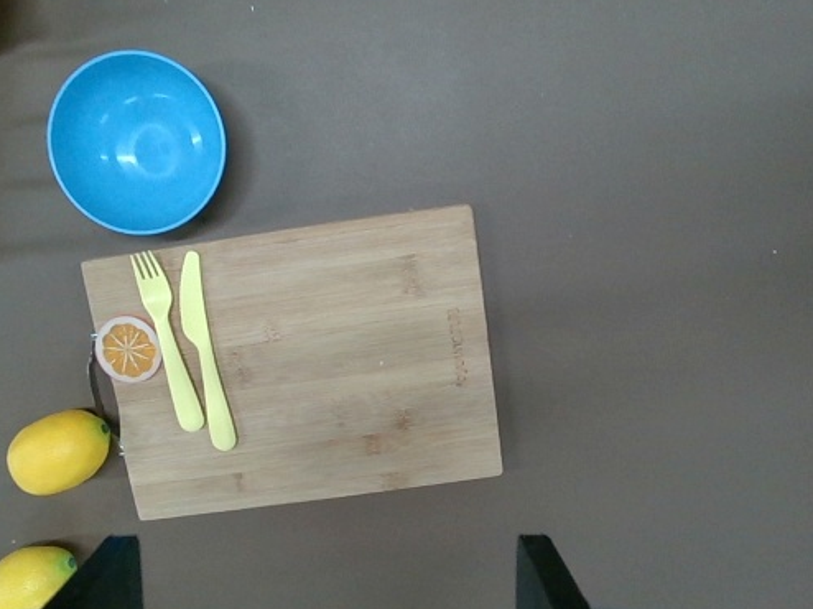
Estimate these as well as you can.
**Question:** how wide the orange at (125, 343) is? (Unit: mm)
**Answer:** 56 mm

